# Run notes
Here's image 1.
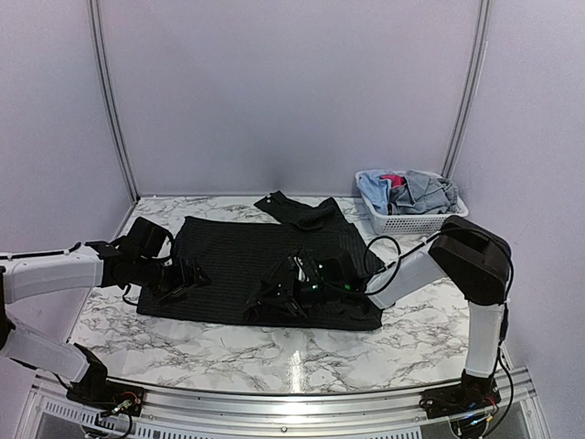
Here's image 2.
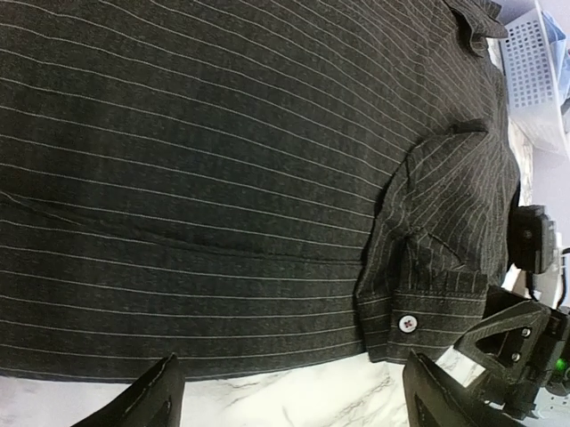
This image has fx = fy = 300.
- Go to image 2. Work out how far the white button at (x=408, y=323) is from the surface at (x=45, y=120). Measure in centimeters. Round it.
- About 23 cm.
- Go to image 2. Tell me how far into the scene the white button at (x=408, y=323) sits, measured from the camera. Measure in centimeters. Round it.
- About 18 cm.
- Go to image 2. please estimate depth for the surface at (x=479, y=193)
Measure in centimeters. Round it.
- About 27 cm.
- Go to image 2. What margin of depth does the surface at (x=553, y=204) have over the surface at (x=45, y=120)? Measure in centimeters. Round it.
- About 47 cm.
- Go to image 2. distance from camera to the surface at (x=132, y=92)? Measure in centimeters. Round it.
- About 12 cm.
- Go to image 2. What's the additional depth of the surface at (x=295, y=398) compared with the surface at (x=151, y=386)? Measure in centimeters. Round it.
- About 12 cm.
